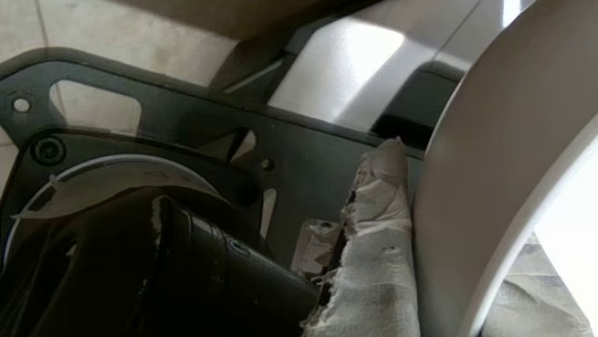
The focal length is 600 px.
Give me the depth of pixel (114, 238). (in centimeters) 11.6
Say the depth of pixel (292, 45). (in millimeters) 514
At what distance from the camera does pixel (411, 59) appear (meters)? 0.511
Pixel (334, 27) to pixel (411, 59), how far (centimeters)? 7.1
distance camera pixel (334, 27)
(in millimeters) 506
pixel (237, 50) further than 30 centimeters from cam Yep.
